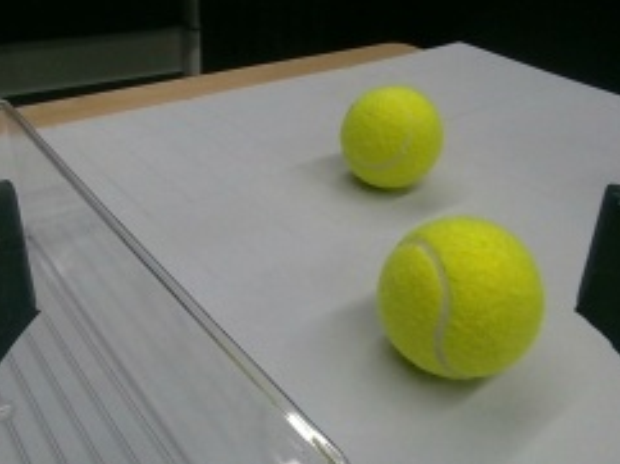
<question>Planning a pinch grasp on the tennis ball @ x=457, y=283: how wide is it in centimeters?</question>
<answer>Something like 6.3 centimeters.</answer>
